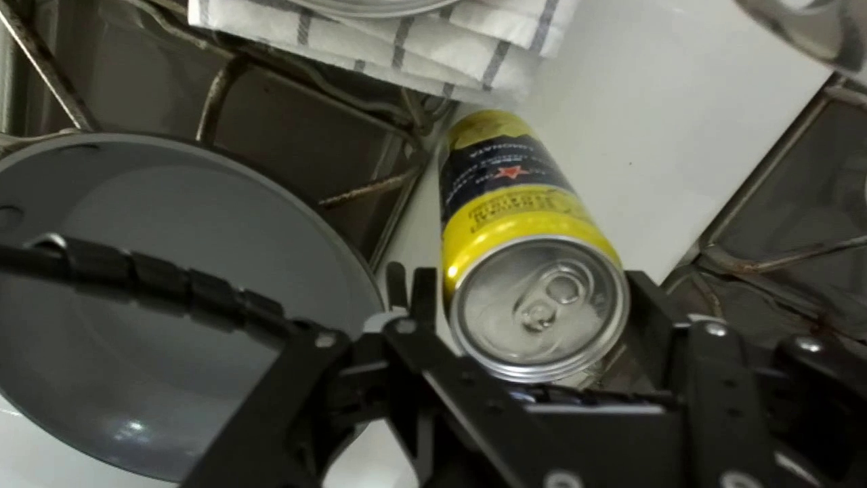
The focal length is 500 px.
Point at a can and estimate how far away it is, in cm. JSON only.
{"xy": [534, 280], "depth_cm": 15.3}
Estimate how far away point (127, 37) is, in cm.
25.2
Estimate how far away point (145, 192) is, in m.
0.25
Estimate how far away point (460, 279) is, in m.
0.15
